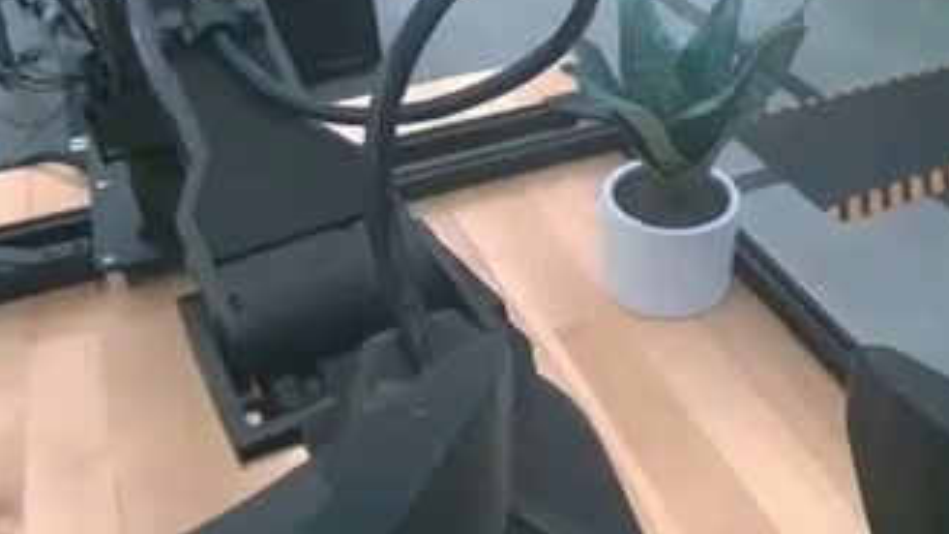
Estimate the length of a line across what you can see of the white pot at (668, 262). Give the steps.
Physical size ≈ 9.0 cm
Opposite edges: (605, 239), (735, 239)
Size in pixels = 735 - 605 = 130 px
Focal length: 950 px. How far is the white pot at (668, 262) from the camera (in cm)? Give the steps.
Distance from the camera = focal length · physical size / size in pixels = 950 · 9.0 / 130 = 65.8 cm
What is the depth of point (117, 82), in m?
0.606
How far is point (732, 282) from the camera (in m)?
0.692
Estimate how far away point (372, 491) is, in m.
0.070
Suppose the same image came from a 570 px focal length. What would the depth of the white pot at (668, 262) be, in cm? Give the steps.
Distance from the camera = focal length · physical size / size in pixels = 570 · 9.0 / 130 = 39.5 cm
